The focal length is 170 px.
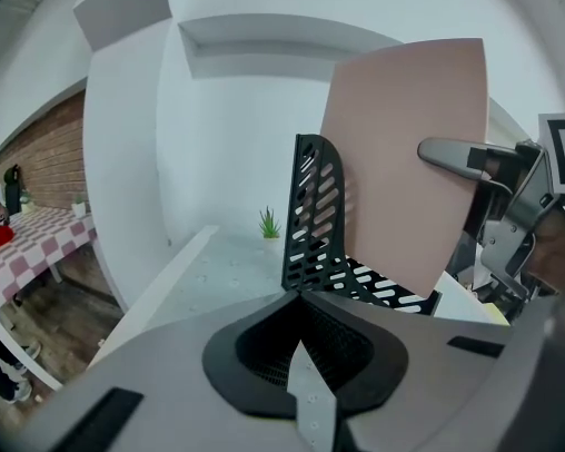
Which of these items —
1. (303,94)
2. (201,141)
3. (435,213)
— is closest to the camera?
(435,213)

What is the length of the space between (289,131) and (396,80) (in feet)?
1.492

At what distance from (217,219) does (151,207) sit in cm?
26.1

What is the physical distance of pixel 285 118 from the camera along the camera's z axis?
534 millimetres

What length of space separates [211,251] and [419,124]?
54.8cm

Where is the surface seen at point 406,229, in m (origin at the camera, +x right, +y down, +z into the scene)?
(0.146, 0.008, 0.169)

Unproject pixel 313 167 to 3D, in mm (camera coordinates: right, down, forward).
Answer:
(45, -87, 237)

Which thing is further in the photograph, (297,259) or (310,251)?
(297,259)

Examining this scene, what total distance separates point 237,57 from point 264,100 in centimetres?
20.7

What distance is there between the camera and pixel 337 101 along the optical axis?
221 millimetres

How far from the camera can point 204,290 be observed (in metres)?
0.350

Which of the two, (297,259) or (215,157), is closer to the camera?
(297,259)

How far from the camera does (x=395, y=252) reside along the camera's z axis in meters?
0.180

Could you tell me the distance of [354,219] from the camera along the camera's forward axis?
0.730 ft

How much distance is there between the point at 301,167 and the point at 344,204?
0.307 feet

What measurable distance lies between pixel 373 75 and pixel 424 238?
0.778 ft

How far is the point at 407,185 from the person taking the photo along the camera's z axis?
16.4cm

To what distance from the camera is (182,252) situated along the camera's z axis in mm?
479

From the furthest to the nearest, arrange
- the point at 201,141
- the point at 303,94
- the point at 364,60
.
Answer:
1. the point at 201,141
2. the point at 303,94
3. the point at 364,60

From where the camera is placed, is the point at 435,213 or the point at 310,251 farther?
the point at 310,251

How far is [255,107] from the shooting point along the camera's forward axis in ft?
1.697

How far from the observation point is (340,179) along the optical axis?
204mm

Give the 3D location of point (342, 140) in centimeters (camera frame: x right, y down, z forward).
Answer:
(9.0, -13.0, 22.6)
